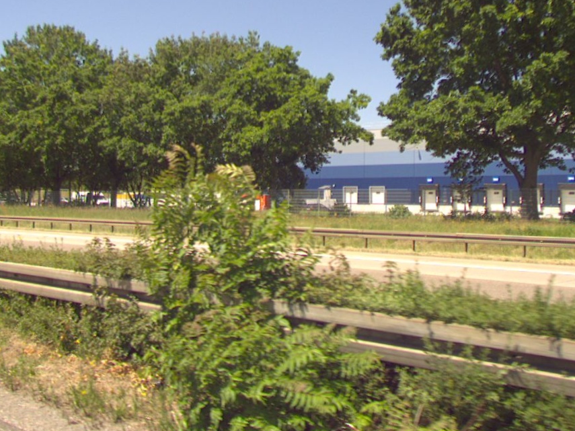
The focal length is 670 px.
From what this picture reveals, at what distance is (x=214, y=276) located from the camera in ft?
44.7

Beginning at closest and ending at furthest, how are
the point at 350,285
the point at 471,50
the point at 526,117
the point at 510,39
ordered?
the point at 350,285 → the point at 526,117 → the point at 510,39 → the point at 471,50

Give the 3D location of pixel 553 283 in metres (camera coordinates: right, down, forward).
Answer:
(1.38, 0.34, 3.60)

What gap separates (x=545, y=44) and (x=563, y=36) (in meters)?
2.37

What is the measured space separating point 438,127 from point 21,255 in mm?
30544

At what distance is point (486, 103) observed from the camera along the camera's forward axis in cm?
3455

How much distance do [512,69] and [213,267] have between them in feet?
92.3

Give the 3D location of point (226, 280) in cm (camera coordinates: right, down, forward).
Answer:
(-118, 120, 1278)

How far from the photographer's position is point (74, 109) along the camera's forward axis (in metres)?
54.9

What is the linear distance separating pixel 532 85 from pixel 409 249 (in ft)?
43.7

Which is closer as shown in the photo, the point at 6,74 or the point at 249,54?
the point at 249,54

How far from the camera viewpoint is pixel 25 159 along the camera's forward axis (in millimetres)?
68420

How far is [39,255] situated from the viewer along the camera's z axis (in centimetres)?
725

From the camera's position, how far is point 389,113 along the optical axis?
124 ft

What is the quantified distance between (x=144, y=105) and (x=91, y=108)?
17.0 ft

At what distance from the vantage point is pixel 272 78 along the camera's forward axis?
1924 inches

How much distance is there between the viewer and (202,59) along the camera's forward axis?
52.2 m

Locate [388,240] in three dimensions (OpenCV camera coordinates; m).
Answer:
(4.25, 1.00, 28.76)

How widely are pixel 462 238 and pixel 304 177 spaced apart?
125 feet

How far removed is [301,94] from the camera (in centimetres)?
4648

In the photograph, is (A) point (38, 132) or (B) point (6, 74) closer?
(A) point (38, 132)

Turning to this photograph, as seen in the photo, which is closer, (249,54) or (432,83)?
(432,83)

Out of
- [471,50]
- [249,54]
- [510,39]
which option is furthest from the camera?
[249,54]
